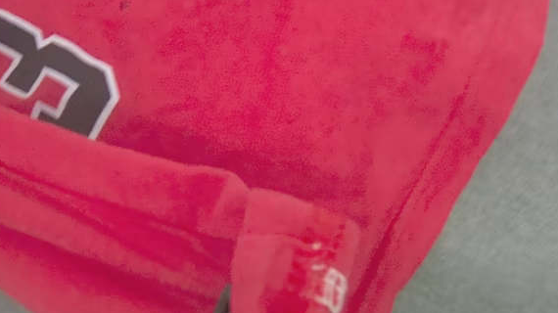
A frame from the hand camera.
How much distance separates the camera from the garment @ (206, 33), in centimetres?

Looks like 19.6 cm.

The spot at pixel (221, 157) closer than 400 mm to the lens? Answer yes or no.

yes

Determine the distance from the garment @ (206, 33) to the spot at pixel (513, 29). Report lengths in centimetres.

Straight line: 11.4 cm.

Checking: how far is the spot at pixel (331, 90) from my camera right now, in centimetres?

Roughly 18.6 cm from the viewpoint.

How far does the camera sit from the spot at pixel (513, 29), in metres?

0.185 m from the camera.

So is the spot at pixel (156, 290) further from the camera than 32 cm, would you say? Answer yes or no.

no

